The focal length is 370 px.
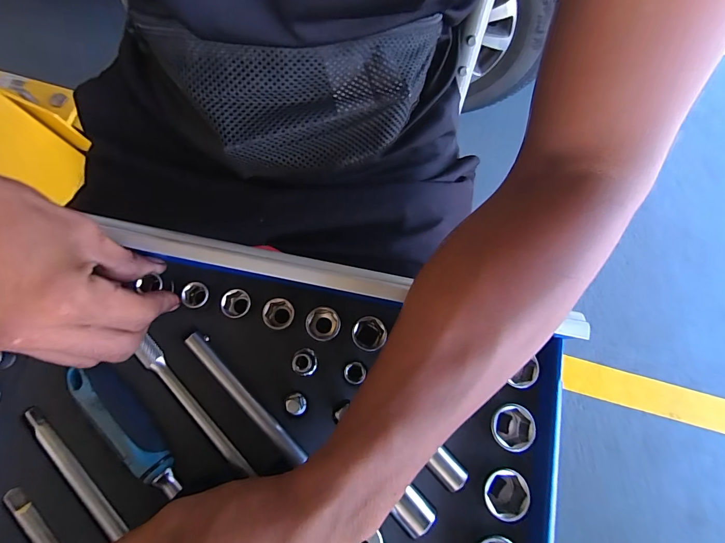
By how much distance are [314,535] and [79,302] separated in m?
0.175

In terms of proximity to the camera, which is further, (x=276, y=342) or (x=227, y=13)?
(x=276, y=342)

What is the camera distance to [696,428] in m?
1.254

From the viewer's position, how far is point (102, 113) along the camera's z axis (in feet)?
1.242

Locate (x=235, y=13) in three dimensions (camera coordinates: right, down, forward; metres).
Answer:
(-0.076, -0.155, 0.221)

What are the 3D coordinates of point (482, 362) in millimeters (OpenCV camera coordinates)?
(67, 51, 207)

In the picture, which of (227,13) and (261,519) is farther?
(227,13)

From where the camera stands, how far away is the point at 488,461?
0.281 m

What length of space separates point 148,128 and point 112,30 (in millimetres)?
1064

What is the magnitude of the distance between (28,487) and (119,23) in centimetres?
131.0

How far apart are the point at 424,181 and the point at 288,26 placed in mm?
188

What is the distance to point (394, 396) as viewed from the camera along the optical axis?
20.7cm

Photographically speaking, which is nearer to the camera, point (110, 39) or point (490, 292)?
point (490, 292)

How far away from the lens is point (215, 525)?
0.194 metres

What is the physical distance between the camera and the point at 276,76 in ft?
0.892

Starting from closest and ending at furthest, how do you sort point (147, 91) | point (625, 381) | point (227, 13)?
point (227, 13) → point (147, 91) → point (625, 381)

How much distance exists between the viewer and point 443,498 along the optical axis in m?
0.269

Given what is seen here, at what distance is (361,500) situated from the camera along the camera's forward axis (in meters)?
0.204

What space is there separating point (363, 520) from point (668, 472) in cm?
160.1

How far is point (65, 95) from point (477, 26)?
49.74 inches

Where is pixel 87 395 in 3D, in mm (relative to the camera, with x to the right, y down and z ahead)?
(-195, 88, 262)

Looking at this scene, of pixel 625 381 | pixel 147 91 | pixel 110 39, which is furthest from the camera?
pixel 625 381

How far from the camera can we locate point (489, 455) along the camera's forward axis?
283mm
